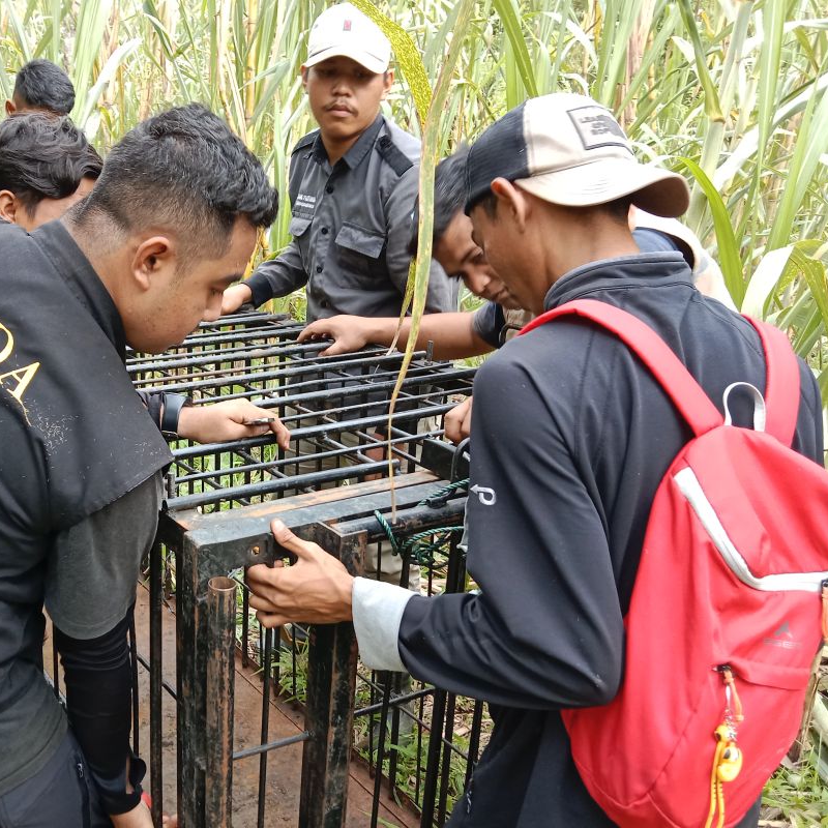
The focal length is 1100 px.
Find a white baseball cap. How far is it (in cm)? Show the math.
Pixel: (568, 159)
Opposite edges: (476, 139), (685, 184)
Size in the image = √((685 − 476)² + (184 − 139)²) = 214 px
True size ≈ 25.0 cm
Depth = focal length × true size / size in the image = 1100 × 25.0 / 214 = 128.5 cm
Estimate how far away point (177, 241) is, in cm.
135.0
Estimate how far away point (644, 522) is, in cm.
121.3
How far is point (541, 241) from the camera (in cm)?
131.8
